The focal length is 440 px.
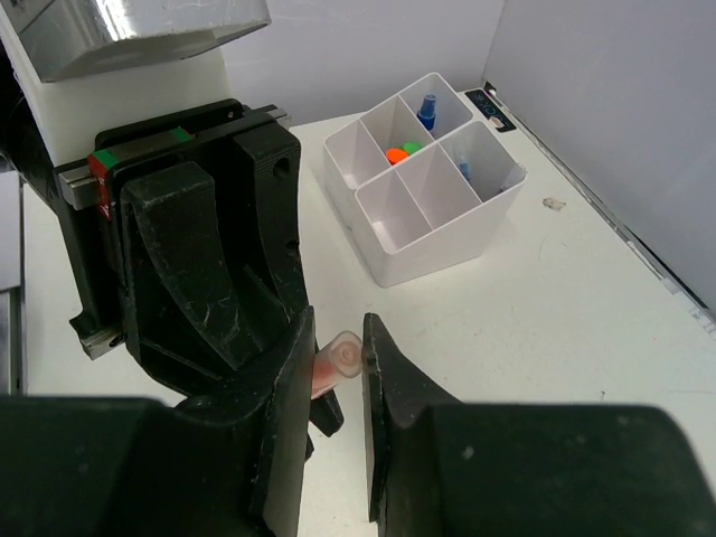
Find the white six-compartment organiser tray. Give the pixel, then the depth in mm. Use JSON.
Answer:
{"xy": [436, 253], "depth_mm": 454}

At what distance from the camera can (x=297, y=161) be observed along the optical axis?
140 millimetres

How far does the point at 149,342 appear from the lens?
14.5 centimetres

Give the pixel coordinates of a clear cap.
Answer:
(349,357)

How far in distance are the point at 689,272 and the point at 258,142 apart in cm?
58.0

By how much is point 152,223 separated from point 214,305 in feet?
0.11

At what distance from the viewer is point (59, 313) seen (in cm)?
43.4

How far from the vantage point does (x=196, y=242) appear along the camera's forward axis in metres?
0.12

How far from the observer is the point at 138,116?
4.38 inches

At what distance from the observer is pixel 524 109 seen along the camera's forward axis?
2.374 feet

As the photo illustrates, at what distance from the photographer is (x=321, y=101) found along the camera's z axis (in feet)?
2.31

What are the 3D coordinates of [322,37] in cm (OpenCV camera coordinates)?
(-5.0, -33.5, 61.4)

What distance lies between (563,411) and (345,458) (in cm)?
38.0

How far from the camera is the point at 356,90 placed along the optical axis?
71.2cm

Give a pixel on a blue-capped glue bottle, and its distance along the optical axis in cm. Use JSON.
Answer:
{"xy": [427, 110], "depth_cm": 52.4}

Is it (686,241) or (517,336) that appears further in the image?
(686,241)

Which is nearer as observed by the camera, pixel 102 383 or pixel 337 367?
pixel 337 367

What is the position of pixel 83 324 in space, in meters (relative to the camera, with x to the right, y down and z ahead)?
(-0.096, 0.017, 0.151)

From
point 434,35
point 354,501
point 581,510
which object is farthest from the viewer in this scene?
point 434,35

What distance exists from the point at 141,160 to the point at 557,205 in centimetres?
54.3
